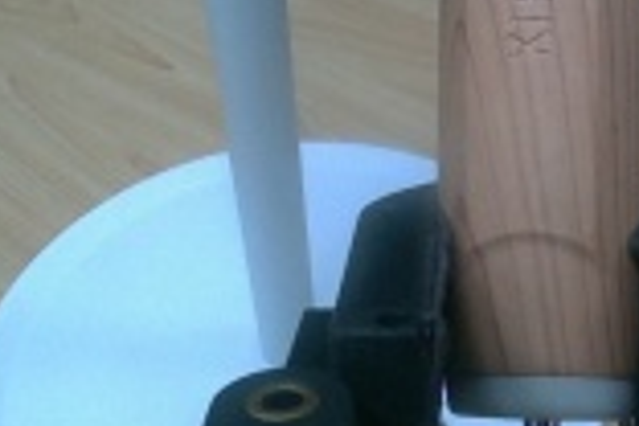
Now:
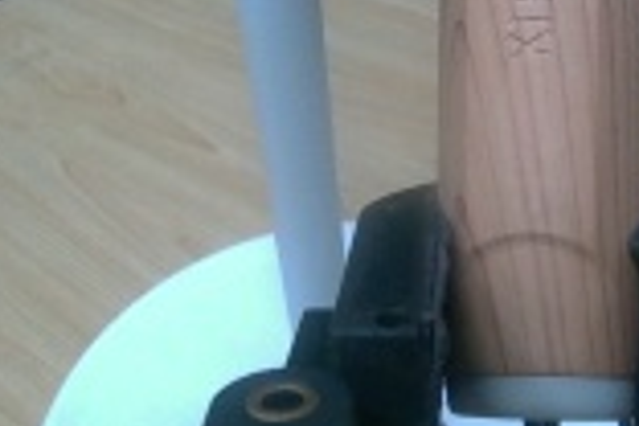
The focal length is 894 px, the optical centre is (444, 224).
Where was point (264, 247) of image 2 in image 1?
[217, 165]
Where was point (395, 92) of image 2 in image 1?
[361, 16]
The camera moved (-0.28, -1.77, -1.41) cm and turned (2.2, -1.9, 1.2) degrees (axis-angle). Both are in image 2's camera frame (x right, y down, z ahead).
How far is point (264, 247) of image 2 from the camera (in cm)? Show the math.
Match in image 1: (217, 165)
Lens distortion: small
With the camera's turn undone = (217, 165) rotated by (-2.2, 1.9, -1.2) degrees = (248, 204)
Parallax in y = 204 - 247 = -43 px
Pixels from centre = 204 - 224 = -20 px
Depth = (focal length · move down - pixels from centre · move ahead) / parallax = (894 · (-1.77) - (-20) · (-1.41)) / (-43) = (-1582.38 - 28.2) / (-43) = -1610.58 / (-43) = 37.5 cm
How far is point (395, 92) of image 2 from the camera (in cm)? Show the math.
Match in image 1: (361, 16)
Lens distortion: small
With the camera's turn undone = (361, 16) rotated by (-2.2, 1.9, -1.2) degrees = (387, 54)
Parallax in y = 54 - 92 = -38 px
Pixels from centre = 54 - 224 = -170 px
Depth = (focal length · move down - pixels from centre · move ahead) / parallax = (894 · (-1.77) - (-170) · (-1.41)) / (-38) = (-1582.38 - 239.7) / (-38) = -1822.08 / (-38) = 47.9 cm
